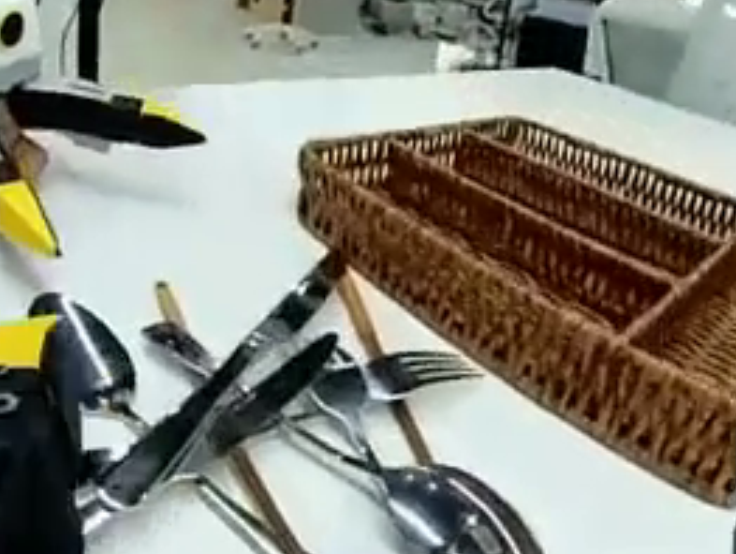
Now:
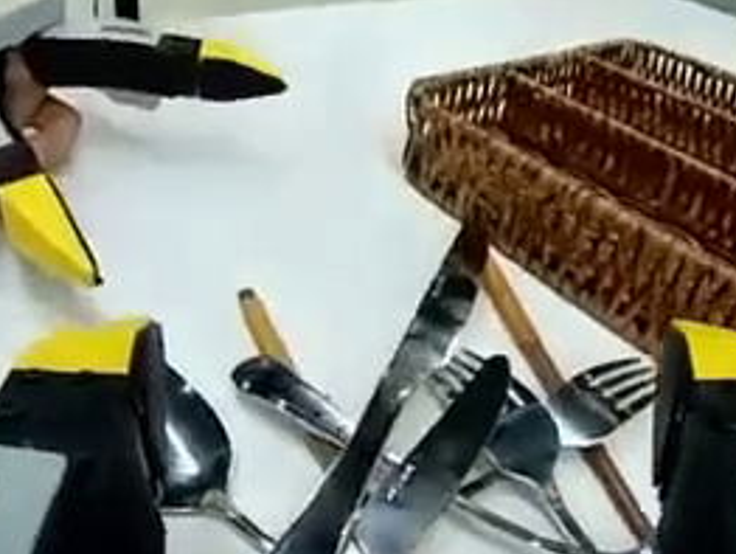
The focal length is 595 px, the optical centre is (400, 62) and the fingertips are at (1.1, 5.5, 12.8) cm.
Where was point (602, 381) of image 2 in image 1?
[410, 361]
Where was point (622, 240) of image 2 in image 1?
[455, 269]
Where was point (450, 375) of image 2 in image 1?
[295, 342]
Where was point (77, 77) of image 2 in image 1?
[46, 122]
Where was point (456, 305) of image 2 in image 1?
[312, 300]
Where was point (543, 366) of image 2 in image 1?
[373, 349]
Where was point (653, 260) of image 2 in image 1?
[479, 285]
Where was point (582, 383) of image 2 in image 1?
[394, 360]
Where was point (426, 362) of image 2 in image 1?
[280, 334]
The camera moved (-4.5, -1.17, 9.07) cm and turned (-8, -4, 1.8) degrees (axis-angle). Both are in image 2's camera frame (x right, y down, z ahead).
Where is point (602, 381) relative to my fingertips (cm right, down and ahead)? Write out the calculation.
Same point in image 1: (410, 361)
Lens distortion: too large to triangulate
Depth by eye ≈ 18.2 cm
Right of the camera ≈ 7.2 cm
Down from the camera ≈ 11.4 cm
From the fingertips = (right, down, depth) - fingertips = (7.2, 11.4, 18.2) - (1.1, 5.5, 12.8) = (6.1, 5.9, 5.4) cm
Would the fingertips close on that exact spot? no
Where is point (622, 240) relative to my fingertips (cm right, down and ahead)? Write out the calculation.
Same point in image 1: (455, 269)
Lens distortion: too large to triangulate
Depth by eye ≈ 21.9 cm
Right of the camera ≈ 8.9 cm
Down from the camera ≈ 7.1 cm
From the fingertips = (right, down, depth) - fingertips = (8.9, 7.1, 21.9) - (1.1, 5.5, 12.8) = (7.8, 1.6, 9.1) cm
Would the fingertips close on that exact spot? no
